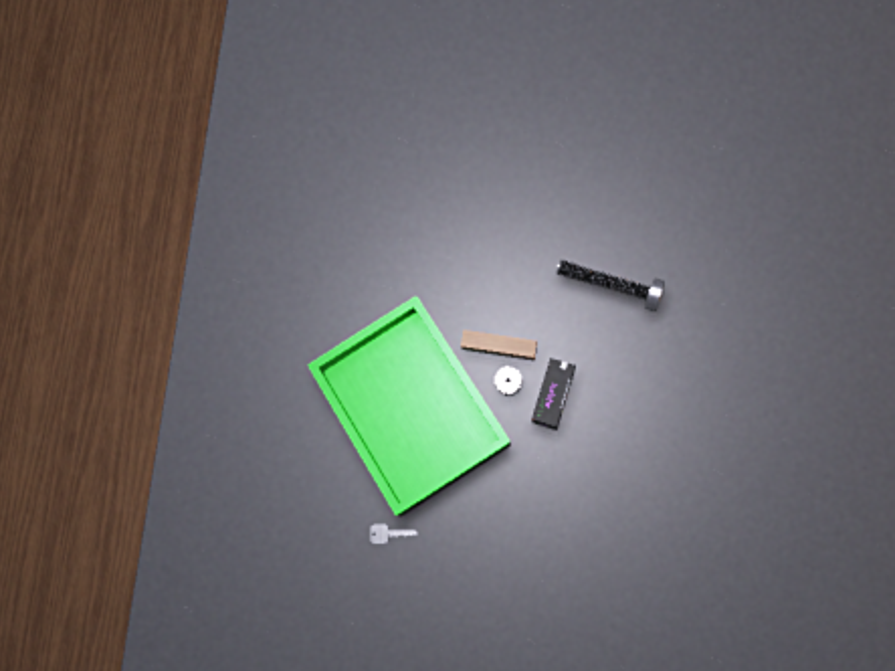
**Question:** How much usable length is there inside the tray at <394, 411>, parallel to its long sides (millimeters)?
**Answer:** approx. 185 millimeters

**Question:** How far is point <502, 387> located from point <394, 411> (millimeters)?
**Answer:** approx. 129 millimeters

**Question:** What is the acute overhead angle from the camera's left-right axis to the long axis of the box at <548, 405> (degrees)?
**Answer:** approx. 72 deg

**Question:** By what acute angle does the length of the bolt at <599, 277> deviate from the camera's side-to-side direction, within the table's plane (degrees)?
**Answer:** approx. 19 deg

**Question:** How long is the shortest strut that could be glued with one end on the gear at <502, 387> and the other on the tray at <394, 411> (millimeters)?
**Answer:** approx. 22 millimeters

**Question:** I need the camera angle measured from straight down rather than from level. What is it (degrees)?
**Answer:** approx. 15 deg

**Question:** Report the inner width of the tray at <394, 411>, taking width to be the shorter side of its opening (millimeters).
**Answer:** approx. 133 millimeters

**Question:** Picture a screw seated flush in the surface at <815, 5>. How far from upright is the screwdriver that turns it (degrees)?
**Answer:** approx. 0 deg

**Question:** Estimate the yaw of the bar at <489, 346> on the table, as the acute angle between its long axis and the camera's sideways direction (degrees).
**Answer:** approx. 10 deg

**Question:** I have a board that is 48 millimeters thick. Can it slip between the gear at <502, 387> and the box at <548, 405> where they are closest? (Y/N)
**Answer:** N

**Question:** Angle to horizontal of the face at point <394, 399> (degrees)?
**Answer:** approx. 0 deg

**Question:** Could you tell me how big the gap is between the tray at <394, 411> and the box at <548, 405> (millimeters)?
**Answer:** approx. 34 millimeters

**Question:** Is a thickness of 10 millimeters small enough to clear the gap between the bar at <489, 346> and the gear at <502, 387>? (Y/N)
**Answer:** Y

